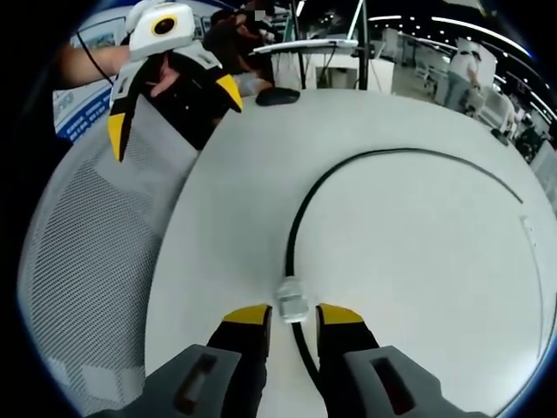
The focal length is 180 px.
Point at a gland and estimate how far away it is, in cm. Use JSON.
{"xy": [293, 306], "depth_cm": 11.1}
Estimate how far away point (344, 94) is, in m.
0.37
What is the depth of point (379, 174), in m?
0.20
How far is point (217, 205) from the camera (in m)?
0.19
